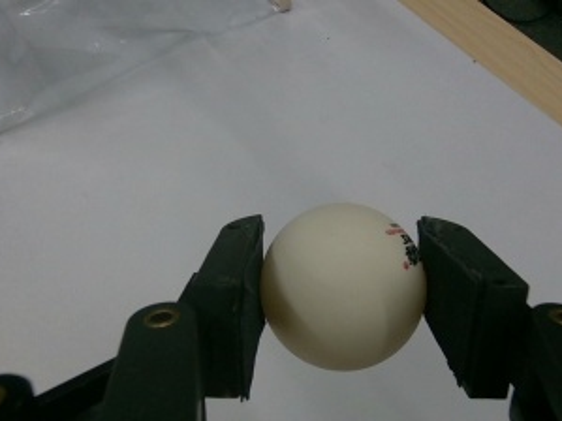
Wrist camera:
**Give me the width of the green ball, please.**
I don't see a green ball.

